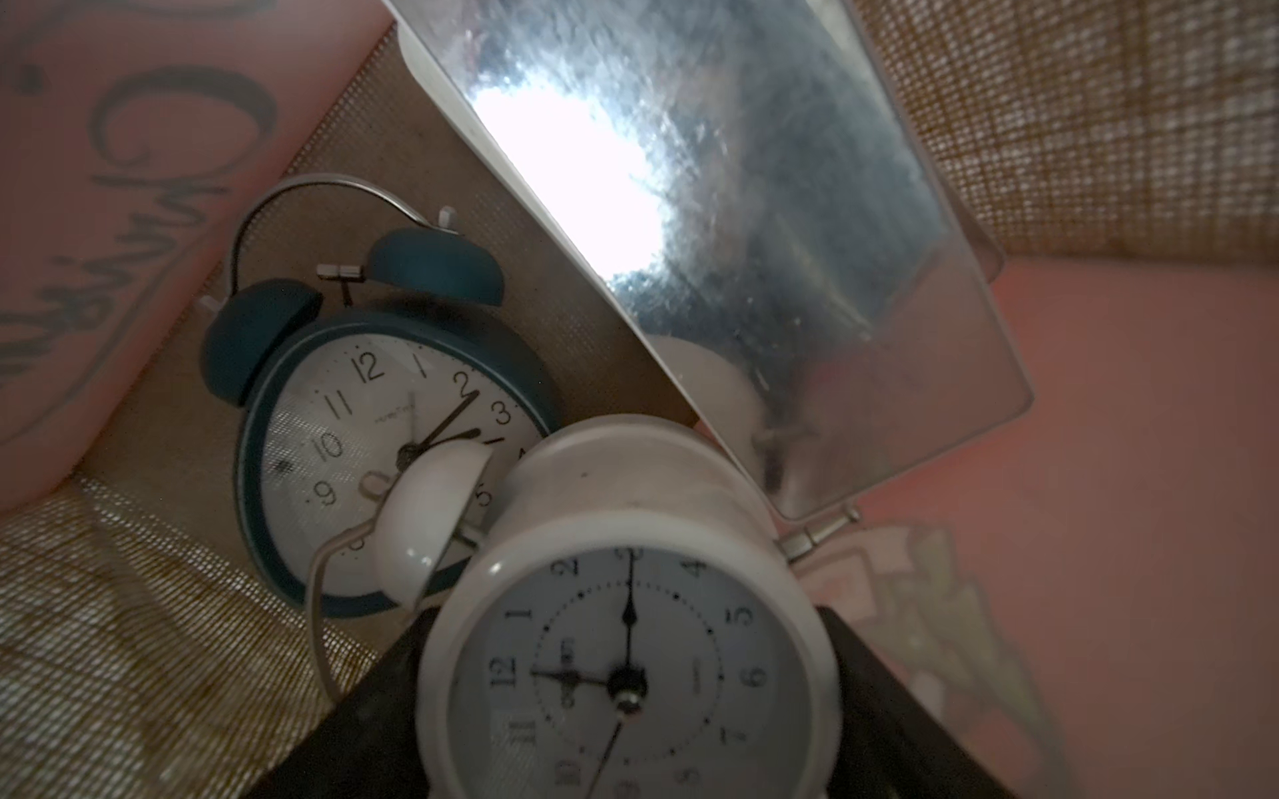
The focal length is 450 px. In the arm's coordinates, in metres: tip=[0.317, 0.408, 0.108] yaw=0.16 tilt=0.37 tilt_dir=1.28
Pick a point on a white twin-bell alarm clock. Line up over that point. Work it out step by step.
White twin-bell alarm clock: at (631, 657)
Spot straight below the gripper: (628, 637)
Error right in the image ≈ -0.001 m
Error up in the image ≈ 0.004 m
Image right, in the arm's axes = (cos(yaw), sin(yaw)) = (cos(0.16), sin(0.16)) = (0.987, 0.159)
Image up, in the arm's axes = (-sin(yaw), cos(yaw)) = (-0.159, 0.987)
Move = error right × image right + error up × image up = -0.001 × (0.987, 0.159) + 0.004 × (-0.159, 0.987) = (-0.002, 0.004) m
Target = tip + move = (0.317, 0.408) + (-0.002, 0.004) = (0.315, 0.412) m
Length of the move = √((-0.002)² + 0.004²) = 0.004 m
Lined up before the move (within 0.02 m)? 0.004 < 0.02, so yes
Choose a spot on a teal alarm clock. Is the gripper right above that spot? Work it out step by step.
Teal alarm clock: at (374, 427)
Spot straight below the gripper: (628, 637)
Error right in the image ≈ -0.063 m
Error up in the image ≈ 0.035 m
Image right, in the arm's axes = (cos(yaw), sin(yaw)) = (cos(0.16), sin(0.16)) = (0.987, 0.159)
Image up, in the arm's axes = (-sin(yaw), cos(yaw)) = (-0.159, 0.987)
Move = error right × image right + error up × image up = -0.063 × (0.987, 0.159) + 0.035 × (-0.159, 0.987) = (-0.068, 0.025) m
Target = tip + move = (0.317, 0.408) + (-0.068, 0.025) = (0.249, 0.433) m
Length of the move = √((-0.068)² + 0.025²) = 0.072 m
Lined up (within 0.02 m)? 0.072 ≥ 0.02, so no
